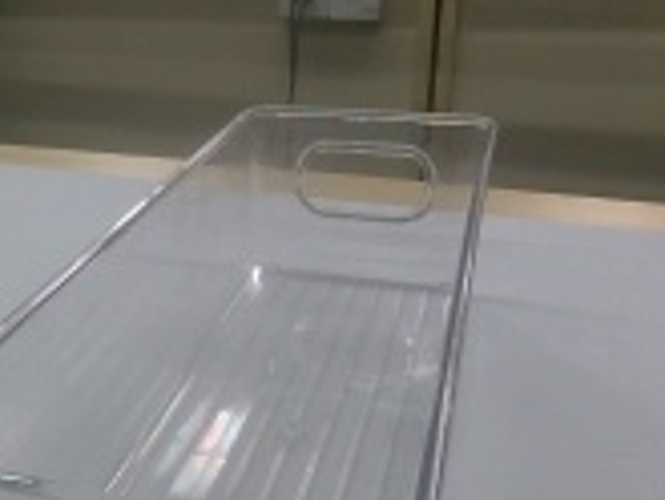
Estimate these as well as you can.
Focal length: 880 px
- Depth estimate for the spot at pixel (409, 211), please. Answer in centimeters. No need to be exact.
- 39 centimeters.
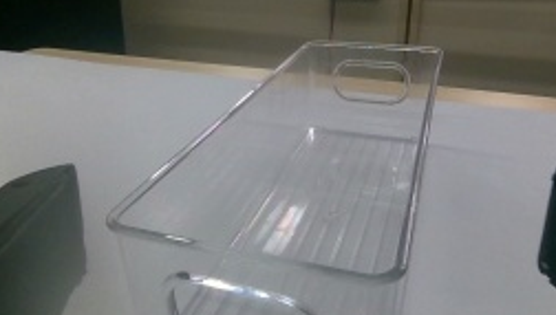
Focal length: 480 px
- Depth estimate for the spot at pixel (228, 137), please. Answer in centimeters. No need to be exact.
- 25 centimeters.
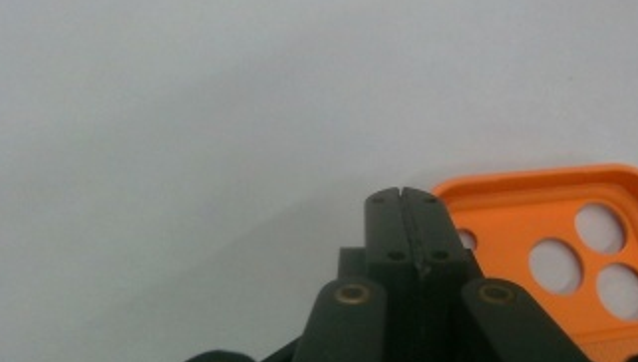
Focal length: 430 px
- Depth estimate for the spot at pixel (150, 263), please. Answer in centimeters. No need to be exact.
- 12 centimeters.
